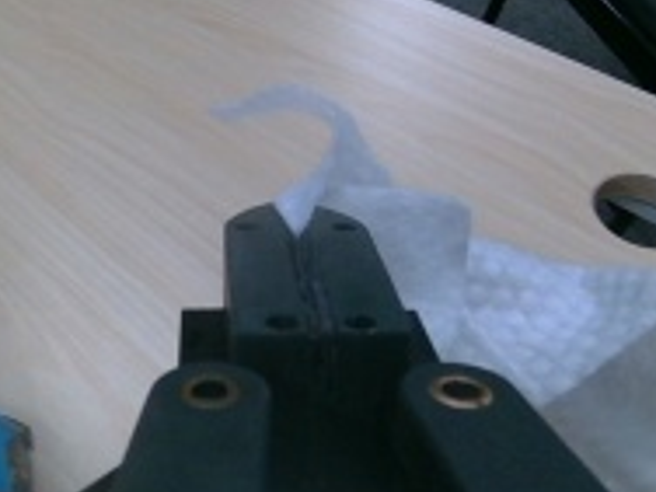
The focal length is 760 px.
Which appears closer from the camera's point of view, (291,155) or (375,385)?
(375,385)

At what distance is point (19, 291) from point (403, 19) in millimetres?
297

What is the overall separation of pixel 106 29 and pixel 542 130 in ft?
0.923

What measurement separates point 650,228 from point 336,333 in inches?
14.32

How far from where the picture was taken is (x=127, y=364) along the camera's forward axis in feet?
1.094

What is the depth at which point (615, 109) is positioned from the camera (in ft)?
1.463

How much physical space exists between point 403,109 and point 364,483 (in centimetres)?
37.3

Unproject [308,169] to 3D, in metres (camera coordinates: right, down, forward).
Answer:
(-0.012, -0.042, 0.413)

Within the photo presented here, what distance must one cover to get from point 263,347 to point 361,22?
0.440 metres

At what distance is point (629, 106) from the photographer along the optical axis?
44.9 cm

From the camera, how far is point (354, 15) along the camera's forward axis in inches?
19.63

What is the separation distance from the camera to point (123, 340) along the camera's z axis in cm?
34.2

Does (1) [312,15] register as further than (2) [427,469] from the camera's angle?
Yes

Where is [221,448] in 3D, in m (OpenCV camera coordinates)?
(-0.009, 0.017, 0.065)

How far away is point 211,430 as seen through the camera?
67 mm

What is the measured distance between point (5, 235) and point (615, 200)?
1.050 feet

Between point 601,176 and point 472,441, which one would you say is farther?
point 601,176

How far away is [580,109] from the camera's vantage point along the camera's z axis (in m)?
0.446

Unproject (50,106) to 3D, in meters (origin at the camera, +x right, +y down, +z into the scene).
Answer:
(-0.169, -0.085, 0.440)

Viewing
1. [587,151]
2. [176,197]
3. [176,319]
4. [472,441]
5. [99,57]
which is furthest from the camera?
[99,57]

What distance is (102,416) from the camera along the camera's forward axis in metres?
0.318

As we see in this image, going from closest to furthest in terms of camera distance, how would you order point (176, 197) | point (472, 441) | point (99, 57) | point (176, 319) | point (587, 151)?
1. point (472, 441)
2. point (176, 319)
3. point (176, 197)
4. point (587, 151)
5. point (99, 57)

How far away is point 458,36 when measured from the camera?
1.599 ft
